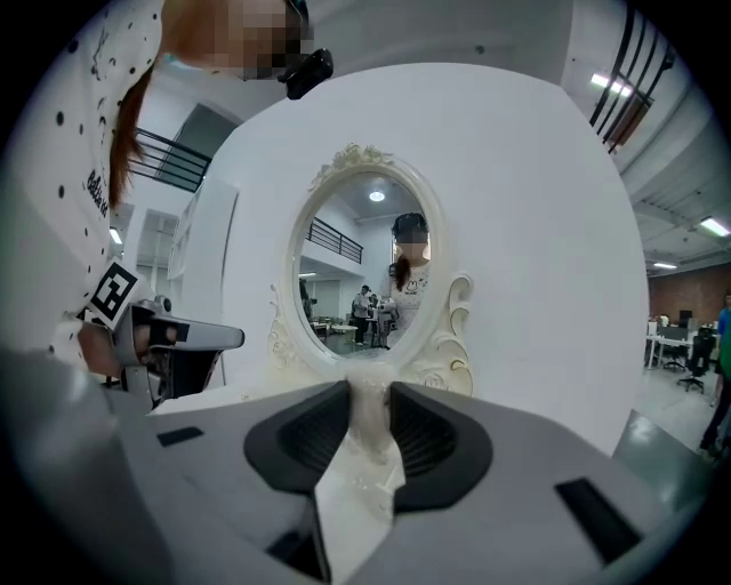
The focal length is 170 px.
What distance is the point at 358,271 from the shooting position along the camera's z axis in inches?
19.17

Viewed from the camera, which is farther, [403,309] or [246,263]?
[246,263]

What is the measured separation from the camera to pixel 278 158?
2.443 ft

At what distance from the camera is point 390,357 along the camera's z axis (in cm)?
38.1

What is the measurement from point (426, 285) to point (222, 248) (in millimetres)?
1267

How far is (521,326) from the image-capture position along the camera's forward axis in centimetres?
28.4

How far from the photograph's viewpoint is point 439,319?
34.2cm

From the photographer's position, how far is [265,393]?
0.42m

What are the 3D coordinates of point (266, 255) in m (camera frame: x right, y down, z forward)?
(-0.448, -0.175, 0.687)

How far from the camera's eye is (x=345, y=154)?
45.1cm

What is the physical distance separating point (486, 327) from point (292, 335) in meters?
0.53

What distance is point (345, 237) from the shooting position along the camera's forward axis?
1.683 ft

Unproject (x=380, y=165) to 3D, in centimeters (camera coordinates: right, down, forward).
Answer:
(3.5, -36.6, 41.7)

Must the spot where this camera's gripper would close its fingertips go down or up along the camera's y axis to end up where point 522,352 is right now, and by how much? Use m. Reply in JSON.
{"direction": "down", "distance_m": 0.067}

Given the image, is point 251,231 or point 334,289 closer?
point 334,289

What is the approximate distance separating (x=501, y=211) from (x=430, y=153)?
0.25 meters

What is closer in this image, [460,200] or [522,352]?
[522,352]

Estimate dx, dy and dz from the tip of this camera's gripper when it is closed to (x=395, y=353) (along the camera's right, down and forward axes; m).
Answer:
(0.069, 0.079, 0.268)

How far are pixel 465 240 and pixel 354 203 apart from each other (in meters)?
0.34

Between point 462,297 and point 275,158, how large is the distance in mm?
1144

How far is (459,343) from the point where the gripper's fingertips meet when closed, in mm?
294

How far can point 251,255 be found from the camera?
758mm

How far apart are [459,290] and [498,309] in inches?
3.63

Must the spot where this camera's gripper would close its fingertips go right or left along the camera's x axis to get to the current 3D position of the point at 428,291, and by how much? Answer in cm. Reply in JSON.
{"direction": "right", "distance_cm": 13.5}

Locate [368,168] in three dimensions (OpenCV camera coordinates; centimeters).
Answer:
(0.0, -37.9, 44.9)

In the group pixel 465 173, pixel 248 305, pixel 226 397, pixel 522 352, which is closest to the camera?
pixel 522 352

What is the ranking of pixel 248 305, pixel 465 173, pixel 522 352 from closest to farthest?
1. pixel 522 352
2. pixel 465 173
3. pixel 248 305
